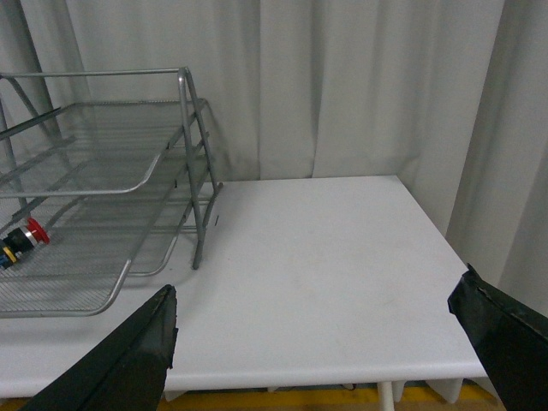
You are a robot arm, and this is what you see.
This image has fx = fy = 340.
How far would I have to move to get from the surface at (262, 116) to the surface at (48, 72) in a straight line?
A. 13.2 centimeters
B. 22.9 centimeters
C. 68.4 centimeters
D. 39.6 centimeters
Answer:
D
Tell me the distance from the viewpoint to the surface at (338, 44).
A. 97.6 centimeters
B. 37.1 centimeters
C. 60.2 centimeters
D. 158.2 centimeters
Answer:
C
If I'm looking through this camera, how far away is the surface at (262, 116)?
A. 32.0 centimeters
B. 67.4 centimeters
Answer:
B
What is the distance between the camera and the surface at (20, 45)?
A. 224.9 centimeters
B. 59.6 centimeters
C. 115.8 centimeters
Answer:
B
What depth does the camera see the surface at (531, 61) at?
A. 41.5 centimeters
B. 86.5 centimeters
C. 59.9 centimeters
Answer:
C
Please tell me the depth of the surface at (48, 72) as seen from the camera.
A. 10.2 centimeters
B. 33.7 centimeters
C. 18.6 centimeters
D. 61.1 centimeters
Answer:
D
